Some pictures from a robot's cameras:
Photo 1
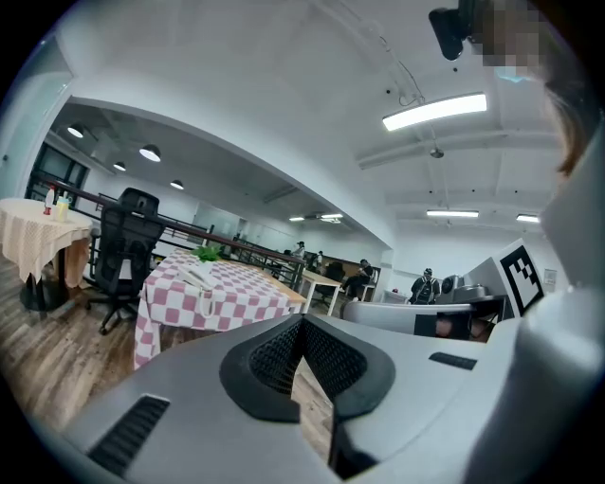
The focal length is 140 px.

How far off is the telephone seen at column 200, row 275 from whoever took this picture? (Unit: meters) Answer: 0.63
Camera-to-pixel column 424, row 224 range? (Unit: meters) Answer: 3.79
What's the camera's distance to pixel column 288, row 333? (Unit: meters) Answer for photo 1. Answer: 0.08
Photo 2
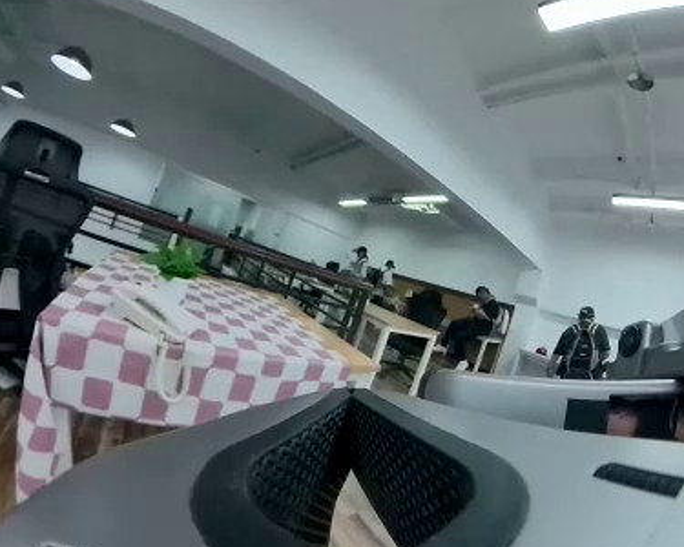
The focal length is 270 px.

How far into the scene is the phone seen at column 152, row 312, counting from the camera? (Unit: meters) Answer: 0.58
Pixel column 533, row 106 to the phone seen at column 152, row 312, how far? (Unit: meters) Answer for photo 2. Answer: 3.71
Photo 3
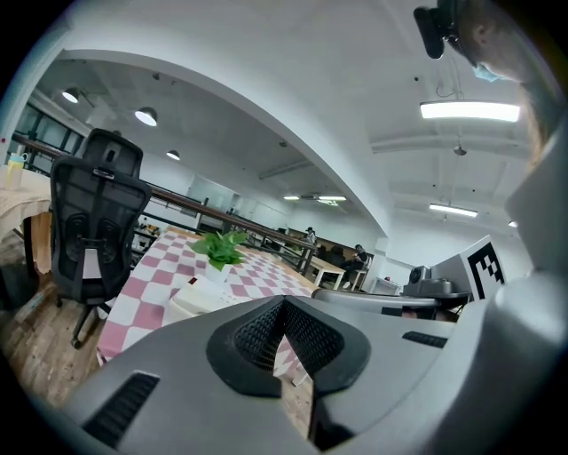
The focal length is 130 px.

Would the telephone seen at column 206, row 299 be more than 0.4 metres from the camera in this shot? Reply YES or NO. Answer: NO
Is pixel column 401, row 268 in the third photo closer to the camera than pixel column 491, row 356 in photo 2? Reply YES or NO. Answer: YES
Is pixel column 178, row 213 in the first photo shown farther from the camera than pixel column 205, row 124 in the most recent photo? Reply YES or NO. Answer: YES
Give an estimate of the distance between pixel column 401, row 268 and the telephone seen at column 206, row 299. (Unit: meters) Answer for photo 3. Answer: 5.04
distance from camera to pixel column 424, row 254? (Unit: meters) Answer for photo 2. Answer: 5.67
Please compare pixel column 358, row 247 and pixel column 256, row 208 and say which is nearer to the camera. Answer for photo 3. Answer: pixel column 358, row 247
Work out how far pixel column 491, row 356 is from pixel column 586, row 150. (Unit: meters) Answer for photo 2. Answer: 3.52
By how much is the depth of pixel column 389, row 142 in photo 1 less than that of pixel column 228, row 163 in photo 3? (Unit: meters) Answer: 2.50
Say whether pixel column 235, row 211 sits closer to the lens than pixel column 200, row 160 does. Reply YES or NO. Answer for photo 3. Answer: NO
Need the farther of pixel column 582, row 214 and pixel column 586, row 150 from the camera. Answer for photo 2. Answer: pixel column 582, row 214
